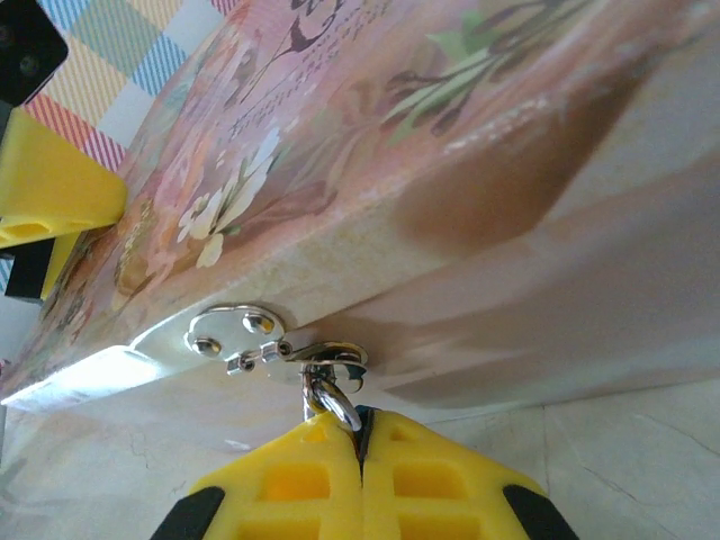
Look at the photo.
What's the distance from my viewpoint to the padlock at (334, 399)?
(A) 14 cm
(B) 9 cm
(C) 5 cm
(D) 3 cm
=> (B)
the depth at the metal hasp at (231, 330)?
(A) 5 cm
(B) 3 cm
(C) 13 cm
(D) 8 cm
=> (D)
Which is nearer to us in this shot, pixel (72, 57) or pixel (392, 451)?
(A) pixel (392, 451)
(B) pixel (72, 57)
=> (A)
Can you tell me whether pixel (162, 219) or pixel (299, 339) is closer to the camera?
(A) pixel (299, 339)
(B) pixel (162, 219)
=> (A)
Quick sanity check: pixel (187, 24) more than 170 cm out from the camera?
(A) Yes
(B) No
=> (B)
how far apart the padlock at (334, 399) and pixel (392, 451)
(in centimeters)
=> 2 cm.
